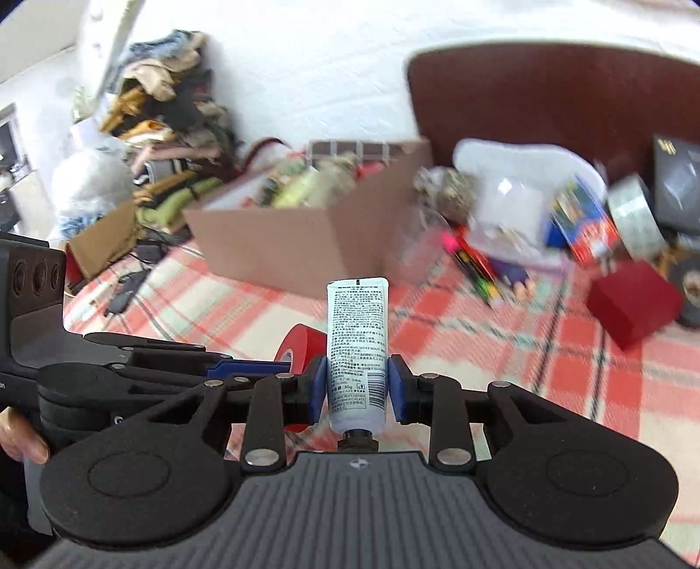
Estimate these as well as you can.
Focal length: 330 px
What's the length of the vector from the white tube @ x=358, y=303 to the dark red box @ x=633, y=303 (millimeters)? 239 mm.
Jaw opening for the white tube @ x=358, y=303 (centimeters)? 2.5 cm.
